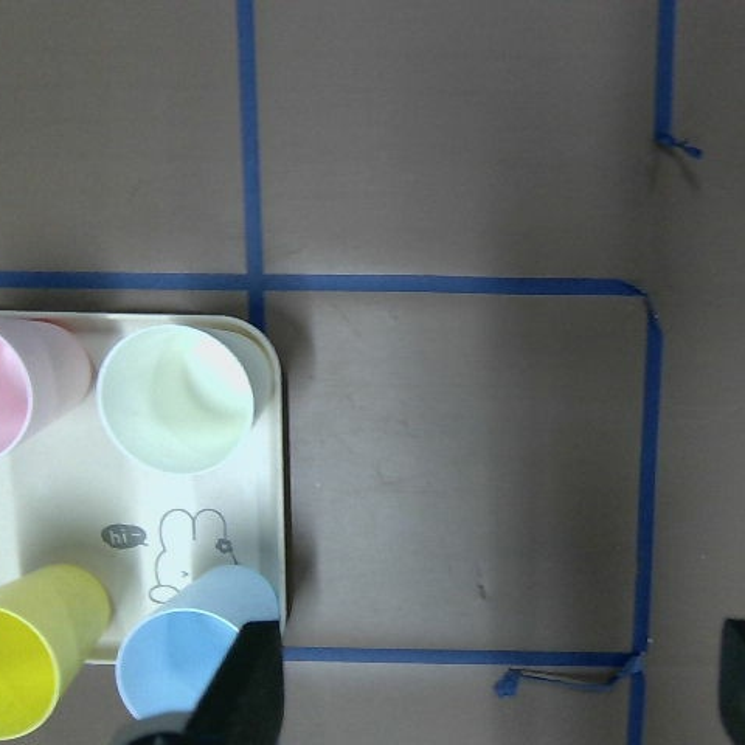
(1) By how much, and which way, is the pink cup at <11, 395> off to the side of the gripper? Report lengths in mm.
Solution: 276 millimetres to the left, roughly.
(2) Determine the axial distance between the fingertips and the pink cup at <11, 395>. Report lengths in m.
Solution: I'd say 0.267 metres.
